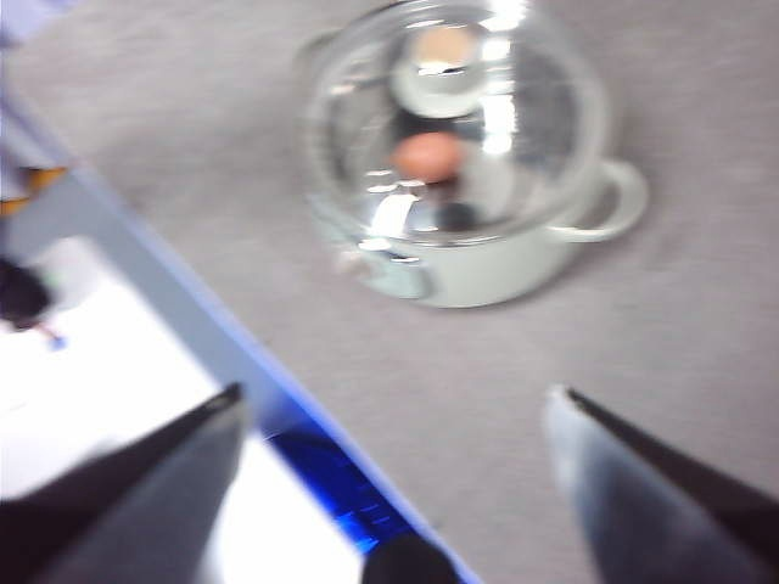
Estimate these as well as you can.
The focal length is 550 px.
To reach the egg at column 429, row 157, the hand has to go right.
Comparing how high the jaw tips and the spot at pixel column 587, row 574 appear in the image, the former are higher.
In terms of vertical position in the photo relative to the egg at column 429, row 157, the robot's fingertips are further down.
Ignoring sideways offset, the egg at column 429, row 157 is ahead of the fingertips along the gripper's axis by 33 centimeters.
